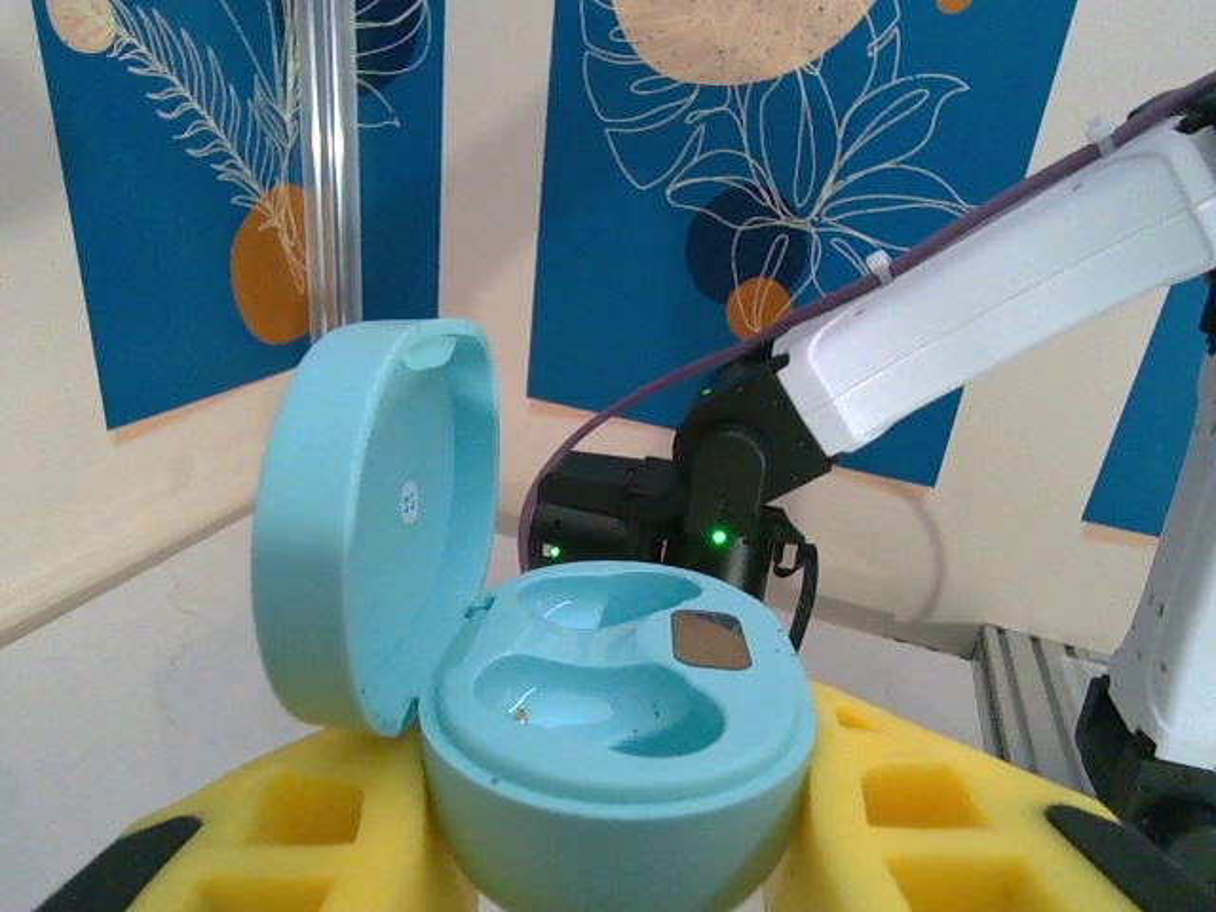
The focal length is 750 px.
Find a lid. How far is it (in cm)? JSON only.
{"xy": [335, 523], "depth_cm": 6.5}
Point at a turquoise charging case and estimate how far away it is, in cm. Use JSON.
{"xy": [614, 713], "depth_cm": 8.1}
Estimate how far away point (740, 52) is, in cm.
63.4
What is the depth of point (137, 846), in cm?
6.2
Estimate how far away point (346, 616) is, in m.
0.066
